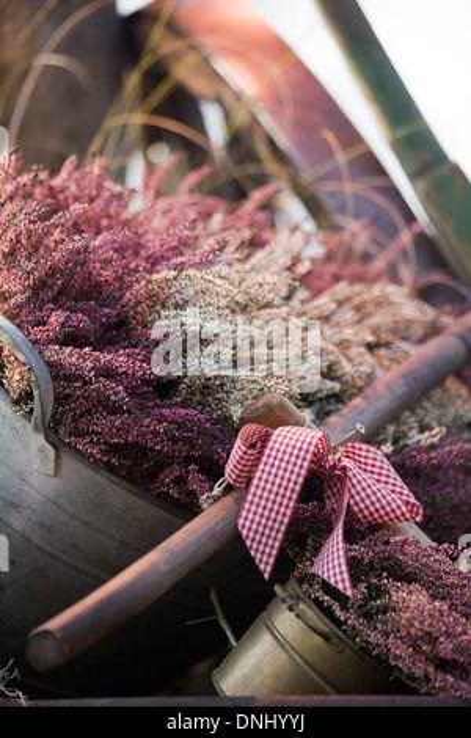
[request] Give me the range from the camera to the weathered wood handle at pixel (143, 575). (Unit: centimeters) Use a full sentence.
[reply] The distance between the lens and the weathered wood handle at pixel (143, 575) is 88.8 centimetres.
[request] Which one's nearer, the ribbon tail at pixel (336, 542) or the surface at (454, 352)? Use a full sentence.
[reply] Of the ribbon tail at pixel (336, 542) and the surface at (454, 352), the lower depth value goes to the ribbon tail at pixel (336, 542).
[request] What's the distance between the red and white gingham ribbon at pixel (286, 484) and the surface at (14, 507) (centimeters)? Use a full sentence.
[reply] The distance separating the red and white gingham ribbon at pixel (286, 484) and the surface at (14, 507) is roughly 28.3 centimetres.
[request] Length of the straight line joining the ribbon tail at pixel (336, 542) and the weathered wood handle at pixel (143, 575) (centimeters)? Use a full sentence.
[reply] The actual distance between the ribbon tail at pixel (336, 542) and the weathered wood handle at pixel (143, 575) is close to 19.3 centimetres.
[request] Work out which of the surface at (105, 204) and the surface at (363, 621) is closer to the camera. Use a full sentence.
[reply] The nearer to the camera, of the surface at (105, 204) and the surface at (363, 621), is the surface at (363, 621).
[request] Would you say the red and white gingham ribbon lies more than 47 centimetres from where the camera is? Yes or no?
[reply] Yes
